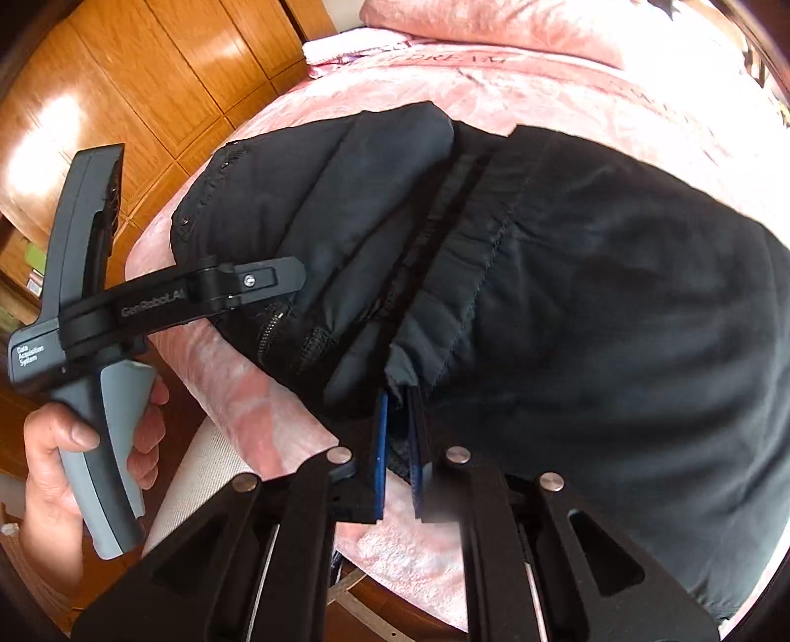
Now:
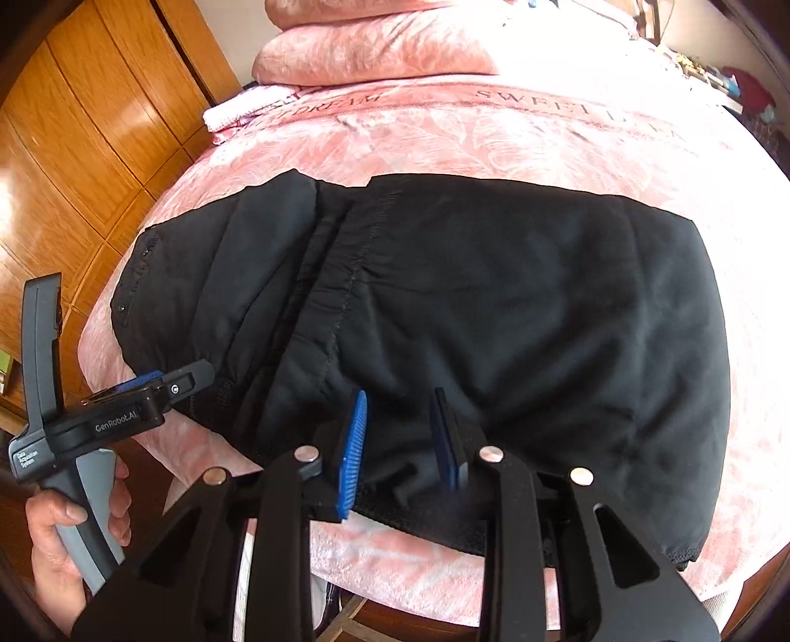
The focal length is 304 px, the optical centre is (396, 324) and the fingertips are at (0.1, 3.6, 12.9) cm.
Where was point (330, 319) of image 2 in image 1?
[468, 276]
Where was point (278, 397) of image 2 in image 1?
[394, 361]
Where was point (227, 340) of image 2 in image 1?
[327, 273]
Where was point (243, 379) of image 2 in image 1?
[342, 331]
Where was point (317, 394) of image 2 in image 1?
[441, 367]
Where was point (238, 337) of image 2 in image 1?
[343, 274]
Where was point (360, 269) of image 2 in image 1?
[511, 223]
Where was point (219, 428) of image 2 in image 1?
[293, 386]
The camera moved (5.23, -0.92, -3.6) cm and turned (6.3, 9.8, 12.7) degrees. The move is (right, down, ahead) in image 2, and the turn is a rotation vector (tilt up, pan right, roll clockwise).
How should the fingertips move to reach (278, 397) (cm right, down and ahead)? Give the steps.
Match in image 1: (394, 361)
Lens distortion: too large to triangulate
Depth by eye ≈ 16.5 cm
Right of the camera ≈ -7.0 cm
Down from the camera ≈ 4.3 cm
From the fingertips = (right, down, depth) - fingertips = (-7.0, 4.3, 16.5) - (0.1, 3.6, 12.9) = (-7.1, 0.7, 3.6) cm
Would closing now pinch that exact spot? no
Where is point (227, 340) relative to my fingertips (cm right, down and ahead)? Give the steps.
Match in image 1: (327, 273)
Lens distortion: too large to triangulate
Depth by eye ≈ 19.8 cm
Right of the camera ≈ -12.4 cm
Down from the camera ≈ 1.2 cm
From the fingertips = (right, down, depth) - fingertips = (-12.4, 1.2, 19.8) - (0.1, 3.6, 12.9) = (-12.5, -2.4, 6.9) cm
Would closing now pinch that exact spot? no
